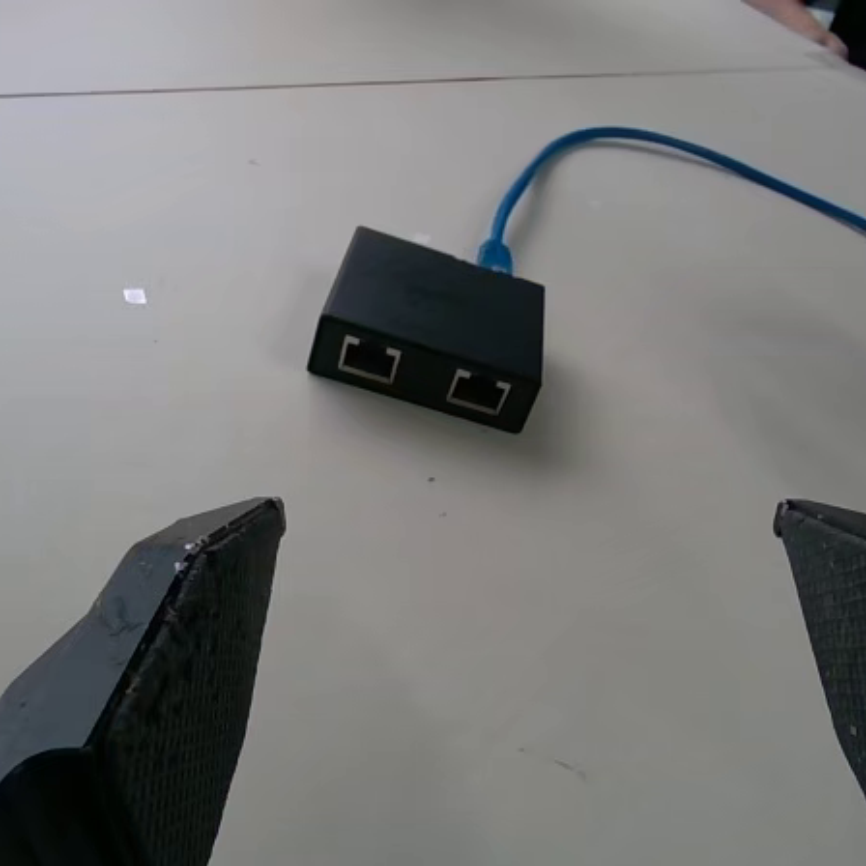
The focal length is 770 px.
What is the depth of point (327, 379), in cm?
18.7
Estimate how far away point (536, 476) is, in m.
0.183
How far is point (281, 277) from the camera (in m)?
0.202
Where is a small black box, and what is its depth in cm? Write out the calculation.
Position in the image: (420, 327)
Opposite edges: (329, 297), (542, 364)
Span in the image = √((542 - 329)² + (364 - 297)²) = 223 px
Physical span ≈ 5.5 cm
Distance from the camera = focal length · physical span / span in the image = 770 · 5.5 / 223 = 19.0 cm
